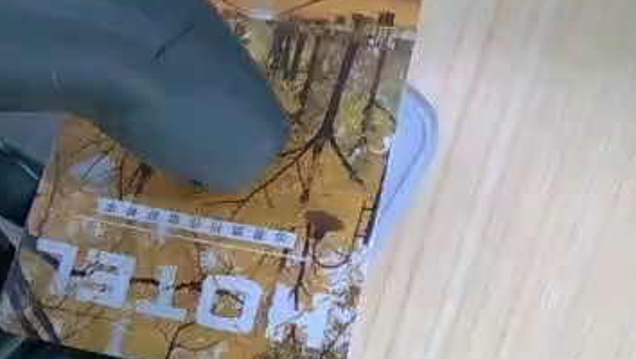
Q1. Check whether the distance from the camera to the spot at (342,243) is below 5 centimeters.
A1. No

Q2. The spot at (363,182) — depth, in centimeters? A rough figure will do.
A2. 12 centimeters.

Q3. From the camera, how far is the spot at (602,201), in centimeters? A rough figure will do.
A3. About 28 centimeters.

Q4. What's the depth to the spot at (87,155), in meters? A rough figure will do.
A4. Somewhere near 0.12 meters.

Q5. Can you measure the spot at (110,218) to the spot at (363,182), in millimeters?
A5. It comes to 40 millimeters.

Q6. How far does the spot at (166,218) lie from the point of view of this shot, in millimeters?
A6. 120 millimeters or so.

